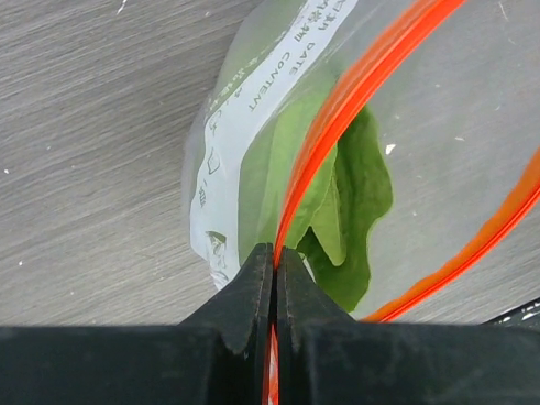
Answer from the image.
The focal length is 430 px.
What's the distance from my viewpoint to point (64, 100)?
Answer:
Estimated at 0.330 m.
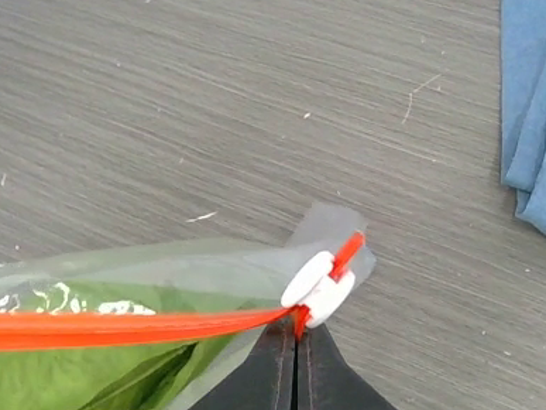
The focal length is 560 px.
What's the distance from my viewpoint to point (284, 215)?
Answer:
Estimated at 0.445 m.
